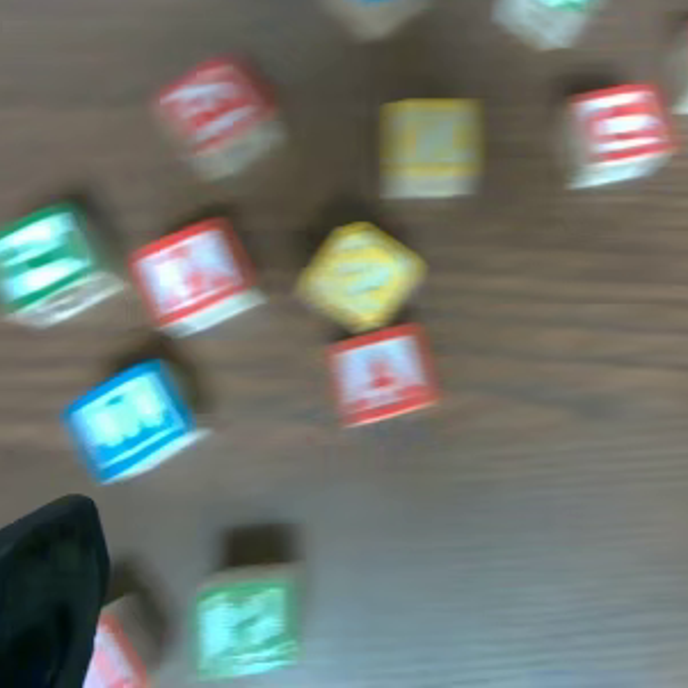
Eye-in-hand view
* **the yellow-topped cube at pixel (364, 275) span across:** 36 mm
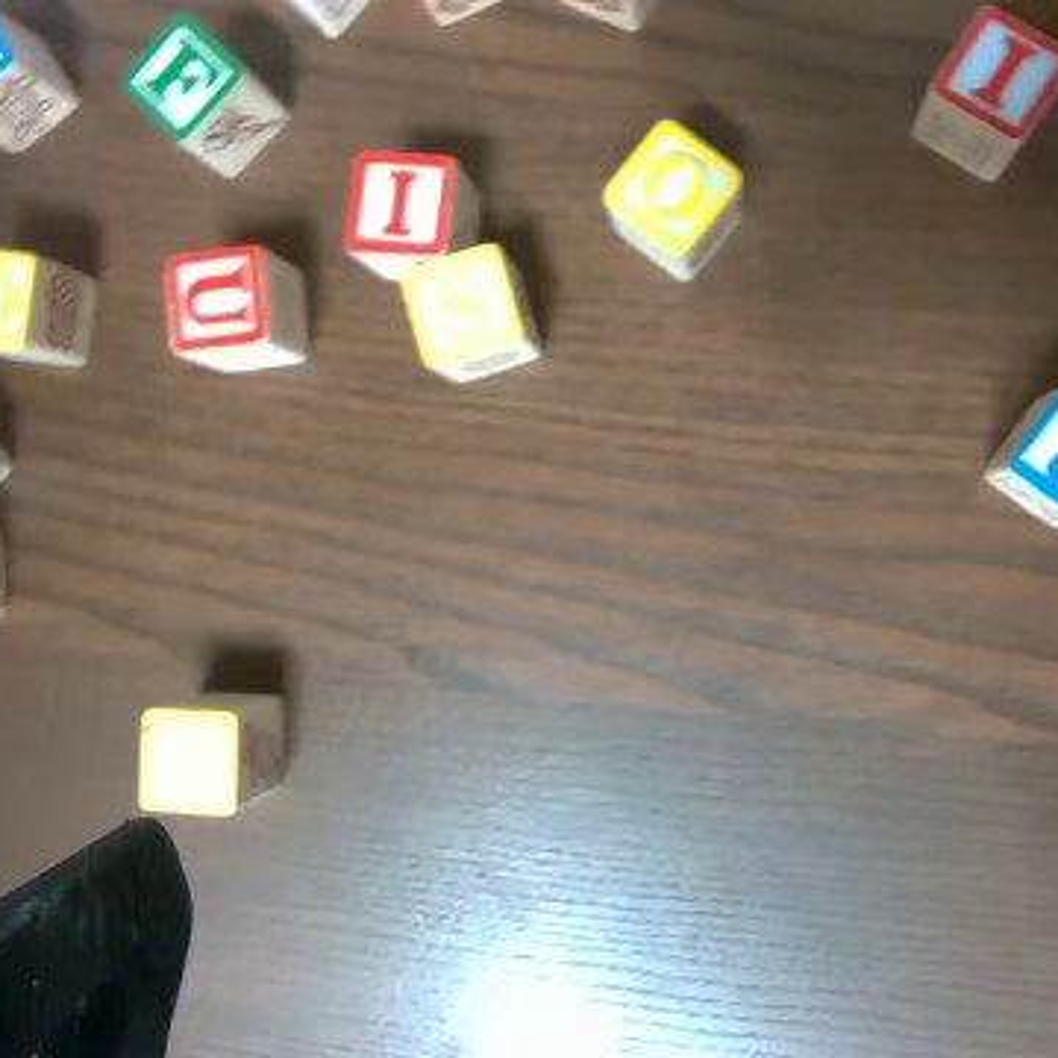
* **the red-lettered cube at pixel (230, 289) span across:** 40 mm
